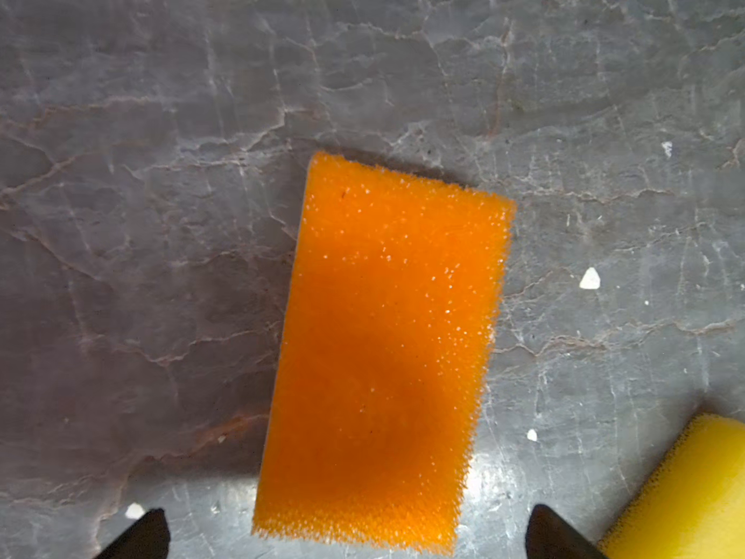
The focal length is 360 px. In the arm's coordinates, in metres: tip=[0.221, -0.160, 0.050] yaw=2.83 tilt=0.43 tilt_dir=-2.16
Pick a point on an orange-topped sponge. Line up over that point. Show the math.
Orange-topped sponge: pixel (382, 358)
Going straight down, the gripper lands at: (334, 486)
Gap right in the picture ≈ 0.015 m
Gap up in the picture ≈ 0.038 m
Picture right, in the arm's axes = (cos(yaw), sin(yaw)) = (cos(2.83), sin(2.83)) = (-0.952, 0.307)
Picture up, in the arm's axes = (-sin(yaw), cos(yaw)) = (-0.307, -0.952)
Move = gap right × picture right + gap up × picture up = 0.015 × (-0.952, 0.307) + 0.038 × (-0.307, -0.952) = (-0.026, -0.032) m
Target = tip + move = (0.221, -0.160) + (-0.026, -0.032) = (0.195, -0.192) m
Distance to move = √((-0.026)² + (-0.032)²) = 0.041 m
Already lined up (within 0.02 m)? 0.041 ≥ 0.02, so no
